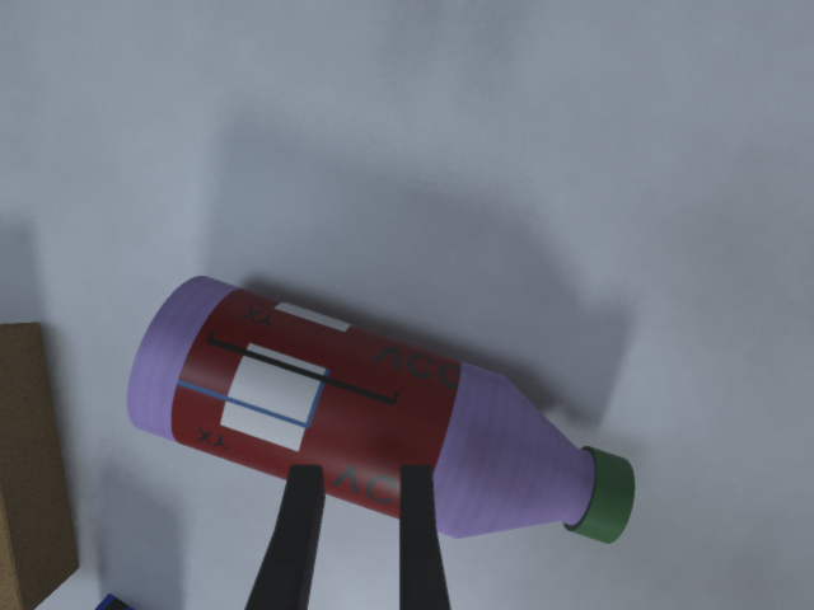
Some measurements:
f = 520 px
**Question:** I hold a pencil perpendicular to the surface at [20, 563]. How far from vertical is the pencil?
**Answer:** 88 degrees.

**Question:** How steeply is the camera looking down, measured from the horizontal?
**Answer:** 80 degrees.

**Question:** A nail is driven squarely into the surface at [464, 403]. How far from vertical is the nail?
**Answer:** 49 degrees.

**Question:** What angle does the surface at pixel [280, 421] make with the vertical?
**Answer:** 87 degrees.

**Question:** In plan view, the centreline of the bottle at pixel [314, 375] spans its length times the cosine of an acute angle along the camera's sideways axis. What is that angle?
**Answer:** 18 degrees.

